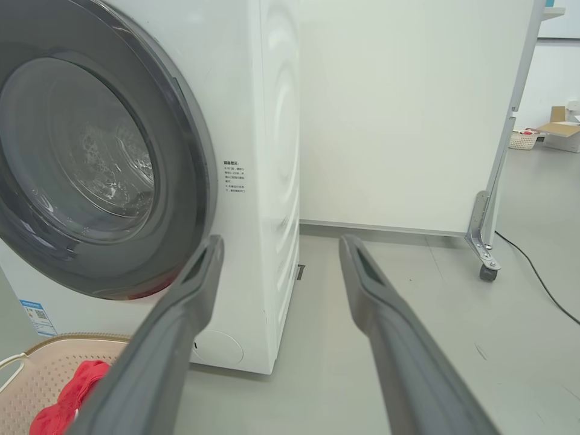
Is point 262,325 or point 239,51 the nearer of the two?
point 239,51

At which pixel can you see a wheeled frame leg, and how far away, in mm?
(484, 241), 1061 mm

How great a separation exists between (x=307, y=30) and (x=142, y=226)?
0.739 m

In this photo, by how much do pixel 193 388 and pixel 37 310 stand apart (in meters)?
0.405

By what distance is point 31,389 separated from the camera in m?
0.483

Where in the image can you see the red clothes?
(64,402)

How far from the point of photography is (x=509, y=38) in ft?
2.576

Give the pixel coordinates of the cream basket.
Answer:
(4, 375)

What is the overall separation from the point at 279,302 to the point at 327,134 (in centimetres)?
59.3

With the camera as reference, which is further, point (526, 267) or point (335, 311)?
point (526, 267)

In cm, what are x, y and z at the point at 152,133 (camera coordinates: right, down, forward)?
(-17.2, -10.4, 35.7)

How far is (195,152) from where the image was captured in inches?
14.22

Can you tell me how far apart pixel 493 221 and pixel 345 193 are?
496 mm

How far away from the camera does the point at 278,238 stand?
0.561m

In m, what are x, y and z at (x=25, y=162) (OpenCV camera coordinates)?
(-0.456, -0.095, 0.469)

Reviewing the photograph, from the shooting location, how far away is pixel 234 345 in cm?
56.4

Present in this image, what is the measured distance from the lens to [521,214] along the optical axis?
1.331m

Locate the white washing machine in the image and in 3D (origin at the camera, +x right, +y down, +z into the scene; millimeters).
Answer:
(270, 151), at (-31, -98, 441)

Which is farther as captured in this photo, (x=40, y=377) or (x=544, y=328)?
(x=544, y=328)

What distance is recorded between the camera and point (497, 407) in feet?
1.858

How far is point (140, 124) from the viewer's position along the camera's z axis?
355 millimetres
